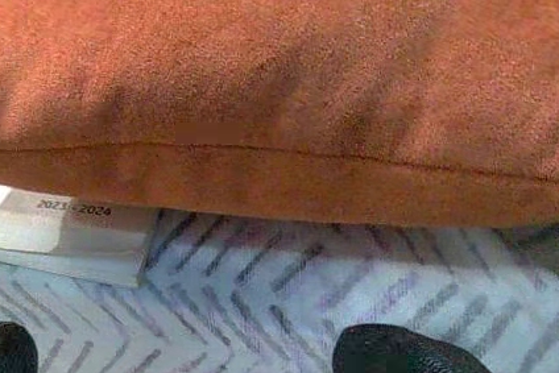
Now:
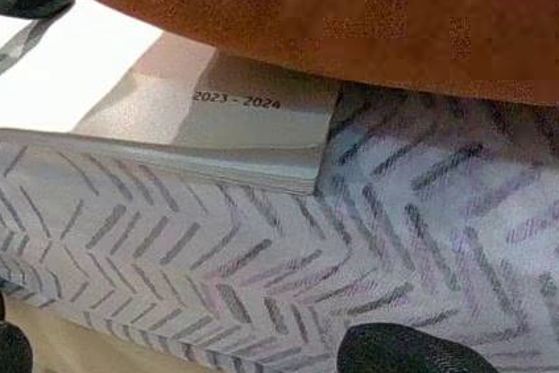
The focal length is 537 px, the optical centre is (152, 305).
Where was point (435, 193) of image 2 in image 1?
[292, 292]
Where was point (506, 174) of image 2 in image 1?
[345, 269]
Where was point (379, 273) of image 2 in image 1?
[261, 366]
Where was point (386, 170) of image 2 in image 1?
[247, 276]
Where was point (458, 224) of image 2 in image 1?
[316, 318]
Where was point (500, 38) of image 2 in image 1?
[300, 186]
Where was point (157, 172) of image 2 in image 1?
[38, 297]
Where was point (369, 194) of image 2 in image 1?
[236, 299]
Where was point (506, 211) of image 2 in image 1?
[352, 302]
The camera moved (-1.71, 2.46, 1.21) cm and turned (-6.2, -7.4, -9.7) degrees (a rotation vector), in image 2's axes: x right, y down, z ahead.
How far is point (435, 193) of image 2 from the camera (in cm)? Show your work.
Match in image 1: (292, 292)
Lens distortion: small
Corrected for the turn = (292, 292) rotated by (6.2, 7.4, 9.7) degrees = (375, 263)
Shift in y = 263 - 193 = 70 px
Pixels from centre = 263 - 305 = -42 px
Depth = (focal length * move down - pixels from centre * move ahead) / shift = (537 * 2.46 - (-42) * 1.21) / 70 = (1321.02 - (-50.82)) / 70 = 1371.84 / 70 = 19.6 cm
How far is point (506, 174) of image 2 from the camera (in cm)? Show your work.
Match in image 1: (345, 269)
Lens distortion: small
Corrected for the turn = (345, 269) rotated by (6.2, 7.4, 9.7) degrees = (439, 248)
Shift in y = 248 - 174 = 74 px
Pixels from centre = 248 - 305 = -57 px
Depth = (focal length * move down - pixels from centre * move ahead) / shift = (537 * 2.46 - (-57) * 1.21) / 74 = (1321.02 - (-68.97)) / 74 = 1389.99 / 74 = 18.8 cm
